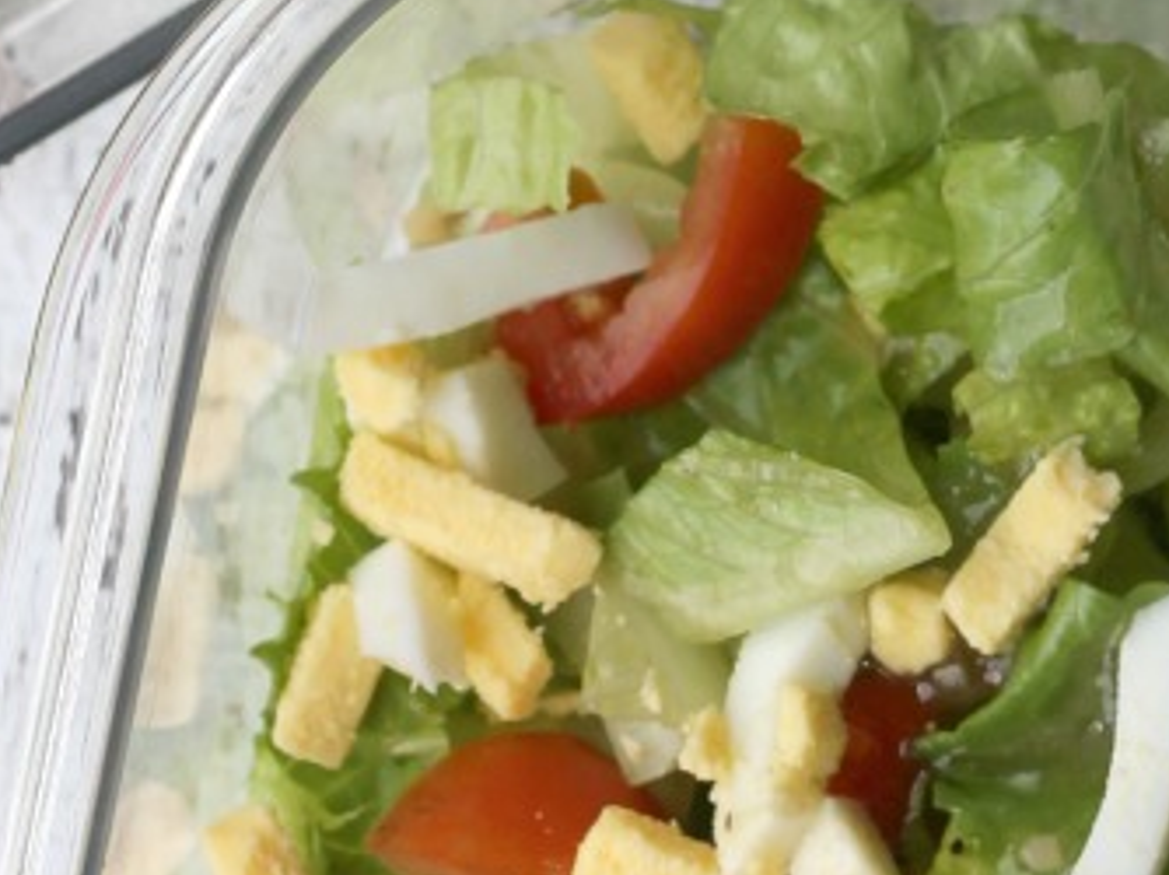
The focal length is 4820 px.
Depth to the egg white slice located at x=1139, y=782, please.
(A) 38.8 centimeters (B) 73.5 centimeters
Answer:
(A)
Range to the tomato slice located at x=677, y=285?
(A) 39.9 centimeters (B) 64.3 centimeters (C) 24.8 centimeters
Answer:
(A)
How far is the egg white slice located at x=1139, y=782 to the tomato slice located at x=677, y=285?
(A) 2.5 centimeters (B) 5.5 centimeters
Answer:
(B)
